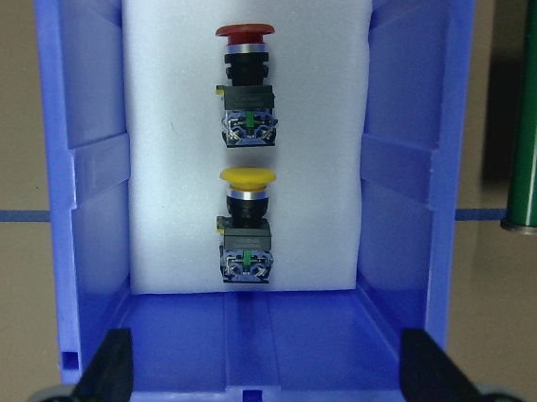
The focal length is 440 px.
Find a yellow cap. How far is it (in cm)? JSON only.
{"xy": [245, 178], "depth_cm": 29.3}
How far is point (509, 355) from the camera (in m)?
0.386
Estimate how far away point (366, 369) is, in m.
0.250
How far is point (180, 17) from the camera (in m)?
0.305
